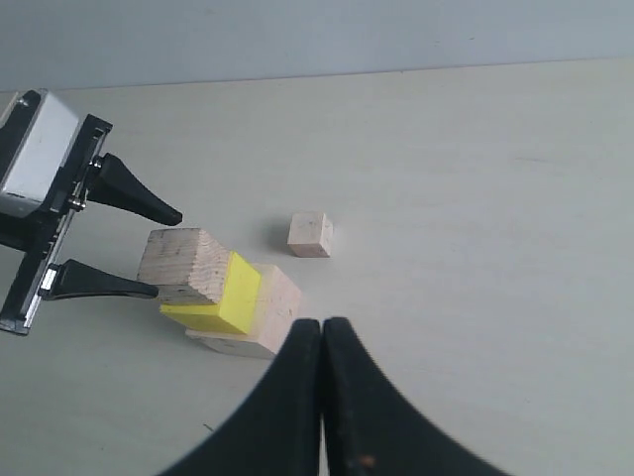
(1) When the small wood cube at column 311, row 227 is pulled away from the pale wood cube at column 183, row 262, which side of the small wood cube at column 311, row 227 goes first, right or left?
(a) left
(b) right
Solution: (b)
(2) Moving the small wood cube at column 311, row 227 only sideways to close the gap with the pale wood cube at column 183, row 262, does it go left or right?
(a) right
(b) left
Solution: (b)
